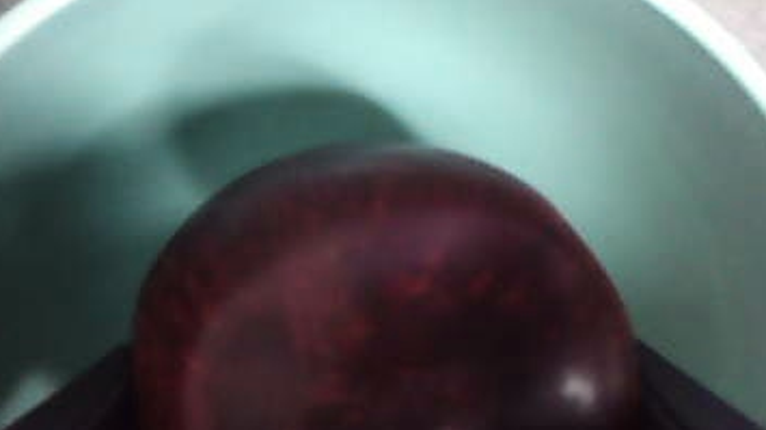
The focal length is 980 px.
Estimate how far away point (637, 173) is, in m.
0.141
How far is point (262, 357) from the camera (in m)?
0.101
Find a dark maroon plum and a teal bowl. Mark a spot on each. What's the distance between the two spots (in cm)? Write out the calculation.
Dark maroon plum: pixel (387, 370), depth ≈ 10.0 cm
Teal bowl: pixel (257, 29), depth ≈ 13.3 cm
Gap in the image plane ≈ 4.2 cm
Depth gap = 13.3 - 10.0 = 3.3 cm
Total distance = √(gap in the image plane² + depth gap²) = √(4.2² + 3.3²) = 5.3 cm
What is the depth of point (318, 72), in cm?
14.7
